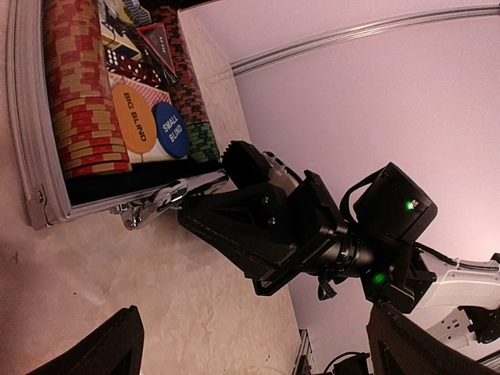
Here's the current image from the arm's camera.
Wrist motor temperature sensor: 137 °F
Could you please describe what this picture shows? A black robotic gripper is at the front edge of a metal-framed case holding poker chips, dice and blind markers on a pale surface.
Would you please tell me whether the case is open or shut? It is open.
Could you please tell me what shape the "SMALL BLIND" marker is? It is a round, flat disc.
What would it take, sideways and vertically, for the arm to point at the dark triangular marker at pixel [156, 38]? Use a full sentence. Aligning the claw with the dark triangular marker at pixel [156, 38] in the end effector's frame takes 3.2in to the left and 4.4in up.
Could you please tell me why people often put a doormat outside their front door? It lets people wipe dirt and water off their shoes before they come inside.
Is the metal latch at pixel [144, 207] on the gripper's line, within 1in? no
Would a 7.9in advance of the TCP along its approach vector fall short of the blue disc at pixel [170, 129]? no
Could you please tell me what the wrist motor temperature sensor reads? 137 °F
